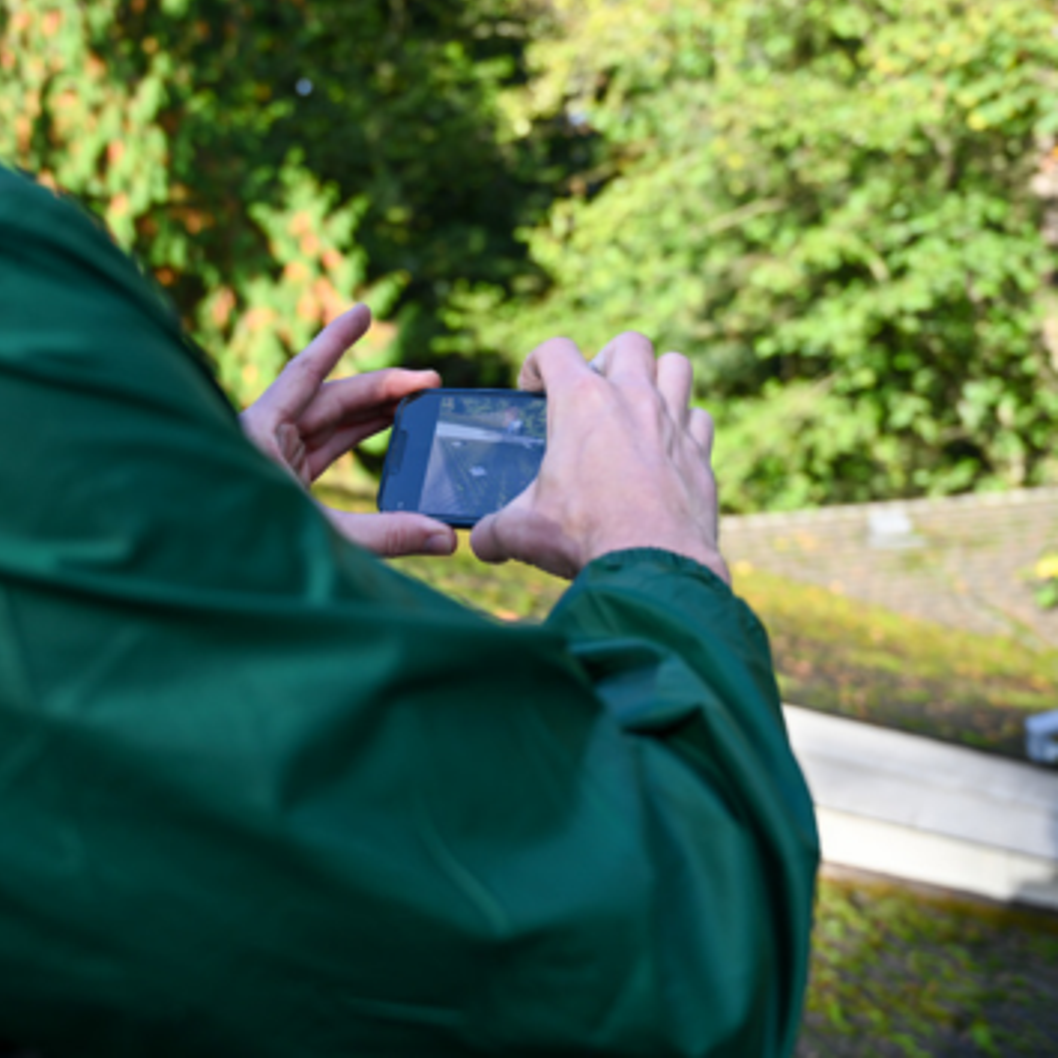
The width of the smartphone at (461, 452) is 65 millimeters.
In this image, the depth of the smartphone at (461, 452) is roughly 1058 millimeters.
